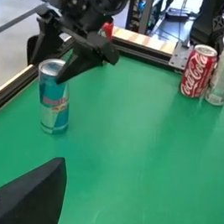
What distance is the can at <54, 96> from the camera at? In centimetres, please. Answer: 46.3 cm
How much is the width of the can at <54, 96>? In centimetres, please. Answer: 4.8 cm
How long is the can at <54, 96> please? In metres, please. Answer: 0.139 m
